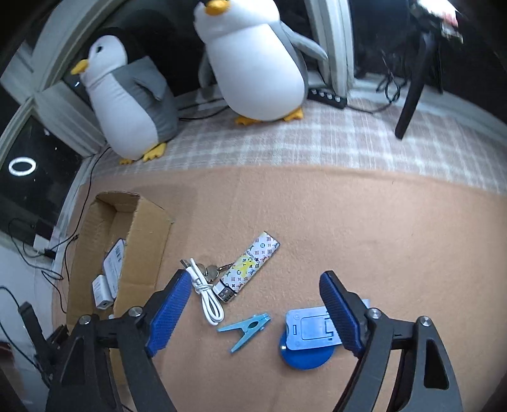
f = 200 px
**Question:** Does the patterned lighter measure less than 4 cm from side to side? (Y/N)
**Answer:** Y

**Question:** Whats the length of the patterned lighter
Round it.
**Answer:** Approximately 8 cm

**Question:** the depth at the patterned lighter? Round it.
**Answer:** Approximately 19 cm

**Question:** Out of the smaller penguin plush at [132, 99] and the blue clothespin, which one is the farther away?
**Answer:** The smaller penguin plush

